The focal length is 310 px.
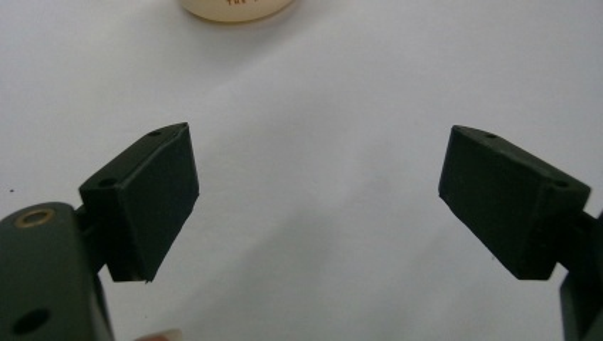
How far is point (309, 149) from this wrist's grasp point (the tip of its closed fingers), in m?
0.056

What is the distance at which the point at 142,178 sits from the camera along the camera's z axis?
73 mm

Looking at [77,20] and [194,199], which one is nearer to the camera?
[194,199]

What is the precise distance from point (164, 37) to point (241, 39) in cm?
5.5

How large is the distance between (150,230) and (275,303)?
6.9cm

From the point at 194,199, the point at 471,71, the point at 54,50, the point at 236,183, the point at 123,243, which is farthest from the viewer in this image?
the point at 54,50

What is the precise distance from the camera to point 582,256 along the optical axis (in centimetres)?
6.5

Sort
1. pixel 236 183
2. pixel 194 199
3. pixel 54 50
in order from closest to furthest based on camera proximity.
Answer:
1. pixel 194 199
2. pixel 236 183
3. pixel 54 50

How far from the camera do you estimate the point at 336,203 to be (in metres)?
0.147

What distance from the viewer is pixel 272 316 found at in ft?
0.407

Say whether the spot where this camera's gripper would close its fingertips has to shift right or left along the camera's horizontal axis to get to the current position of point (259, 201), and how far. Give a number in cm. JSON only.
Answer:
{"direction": "left", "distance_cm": 2.5}

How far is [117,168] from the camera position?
0.072 metres

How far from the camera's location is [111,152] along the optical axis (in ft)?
0.548

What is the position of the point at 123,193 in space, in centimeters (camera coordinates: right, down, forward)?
(-3.8, 0.5, 6.6)

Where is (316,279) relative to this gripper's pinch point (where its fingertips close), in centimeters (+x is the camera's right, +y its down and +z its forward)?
(0.2, 5.1, 2.3)

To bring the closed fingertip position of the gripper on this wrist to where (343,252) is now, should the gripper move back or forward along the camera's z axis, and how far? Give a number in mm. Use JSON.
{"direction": "forward", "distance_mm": 28}

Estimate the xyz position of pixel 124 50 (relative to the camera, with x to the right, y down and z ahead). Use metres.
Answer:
(-0.121, -0.083, 0.210)

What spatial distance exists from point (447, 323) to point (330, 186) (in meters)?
0.074

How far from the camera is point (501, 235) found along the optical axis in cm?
7.8

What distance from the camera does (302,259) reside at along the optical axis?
5.31 inches

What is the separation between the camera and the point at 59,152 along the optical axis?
0.169m

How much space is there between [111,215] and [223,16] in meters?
0.179

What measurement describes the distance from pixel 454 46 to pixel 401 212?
0.409 feet

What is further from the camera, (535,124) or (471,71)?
(471,71)

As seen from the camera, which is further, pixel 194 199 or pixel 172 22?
pixel 172 22

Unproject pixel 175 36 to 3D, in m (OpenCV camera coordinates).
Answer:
(-0.088, -0.094, 0.215)

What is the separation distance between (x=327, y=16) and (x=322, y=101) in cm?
8.0
